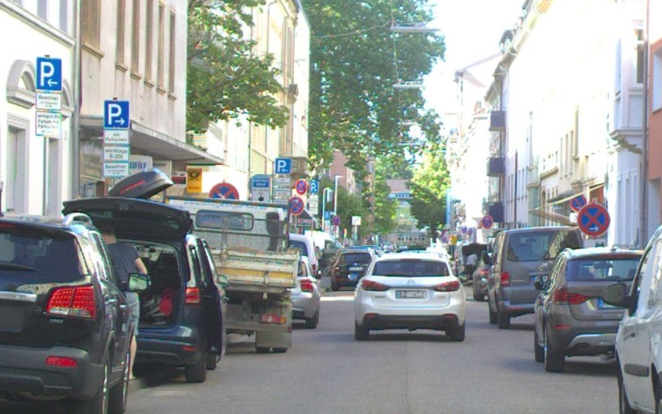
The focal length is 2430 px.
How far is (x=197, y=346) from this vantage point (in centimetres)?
2647

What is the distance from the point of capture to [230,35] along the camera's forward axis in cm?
7738

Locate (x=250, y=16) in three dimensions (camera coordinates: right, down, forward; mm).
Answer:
(-2447, -5816, 74899)

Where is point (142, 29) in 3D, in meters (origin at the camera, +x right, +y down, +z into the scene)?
(-3.99, -3.75, 51.85)

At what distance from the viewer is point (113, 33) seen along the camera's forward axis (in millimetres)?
46985

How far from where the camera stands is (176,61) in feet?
189

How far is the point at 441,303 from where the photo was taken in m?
38.7

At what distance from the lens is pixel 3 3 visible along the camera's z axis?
1379 inches

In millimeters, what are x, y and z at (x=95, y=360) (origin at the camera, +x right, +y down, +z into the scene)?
(-1767, 1147, 18323)

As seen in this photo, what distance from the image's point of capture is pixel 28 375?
18293 millimetres

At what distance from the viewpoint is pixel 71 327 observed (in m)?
18.4

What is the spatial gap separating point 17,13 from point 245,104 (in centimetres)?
4104

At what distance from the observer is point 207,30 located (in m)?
64.3
